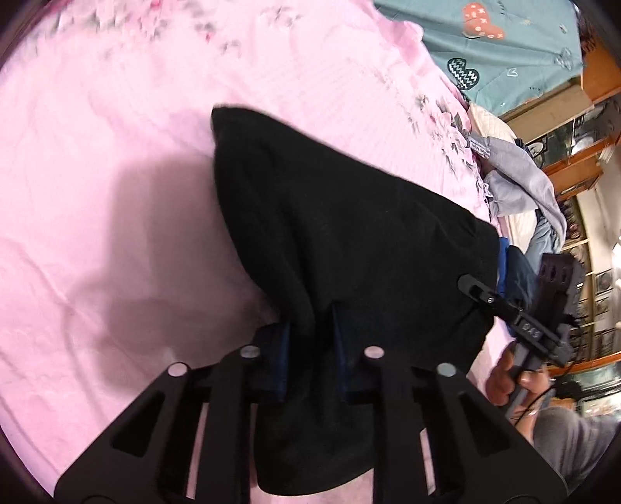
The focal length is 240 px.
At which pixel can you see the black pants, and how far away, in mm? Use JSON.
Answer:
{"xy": [349, 240], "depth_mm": 146}

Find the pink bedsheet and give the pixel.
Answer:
(97,194)

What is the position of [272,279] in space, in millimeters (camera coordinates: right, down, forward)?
(-19, 16, 117)

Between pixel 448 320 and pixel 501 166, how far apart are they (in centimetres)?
52.3

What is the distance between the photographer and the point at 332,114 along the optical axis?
0.205 m

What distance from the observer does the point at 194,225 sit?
12.6cm

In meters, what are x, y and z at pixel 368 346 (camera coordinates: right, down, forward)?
(0.023, 0.038, 0.085)

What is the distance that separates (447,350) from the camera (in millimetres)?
176

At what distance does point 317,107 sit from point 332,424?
0.816 ft

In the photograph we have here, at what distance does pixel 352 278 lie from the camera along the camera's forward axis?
5.60 inches

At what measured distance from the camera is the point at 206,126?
0.137 m

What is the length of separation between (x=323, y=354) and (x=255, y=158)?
0.116 m

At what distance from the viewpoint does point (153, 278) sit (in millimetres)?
108

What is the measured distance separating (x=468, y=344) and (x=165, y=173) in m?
0.286

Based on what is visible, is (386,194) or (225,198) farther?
(386,194)

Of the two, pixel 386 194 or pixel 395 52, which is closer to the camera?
pixel 386 194

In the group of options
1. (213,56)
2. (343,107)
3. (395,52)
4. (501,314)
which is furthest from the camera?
(395,52)

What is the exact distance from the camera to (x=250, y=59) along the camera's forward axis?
0.543ft

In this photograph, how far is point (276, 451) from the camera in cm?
9.4
